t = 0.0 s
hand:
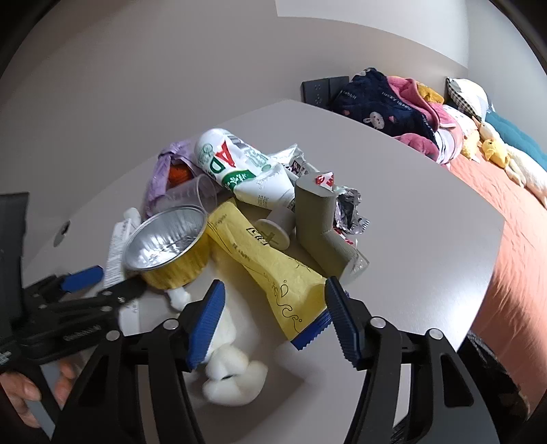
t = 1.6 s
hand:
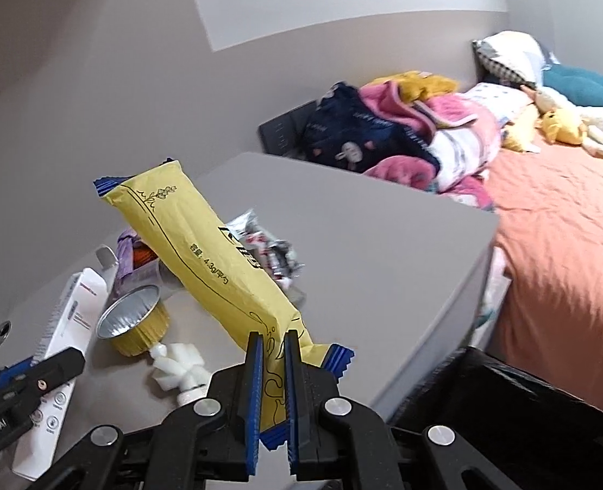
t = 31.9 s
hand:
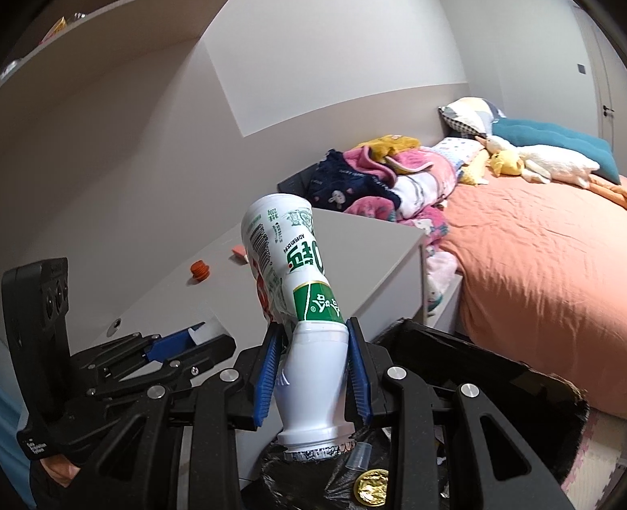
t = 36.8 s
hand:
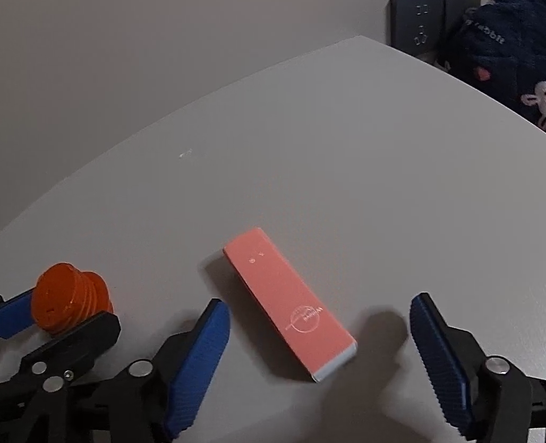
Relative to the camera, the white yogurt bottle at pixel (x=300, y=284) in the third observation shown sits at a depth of 11.0 cm.
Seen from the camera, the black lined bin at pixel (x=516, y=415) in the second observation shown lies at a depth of 27.8 cm.
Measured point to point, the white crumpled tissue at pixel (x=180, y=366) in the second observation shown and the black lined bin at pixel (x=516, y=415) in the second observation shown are 35.6 cm apart.
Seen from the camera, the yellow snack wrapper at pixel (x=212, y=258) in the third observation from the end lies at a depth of 12.2 cm.
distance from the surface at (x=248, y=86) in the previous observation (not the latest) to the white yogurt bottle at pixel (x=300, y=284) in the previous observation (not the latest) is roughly 72.7 cm
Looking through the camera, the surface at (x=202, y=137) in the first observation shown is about 21.0 cm away.
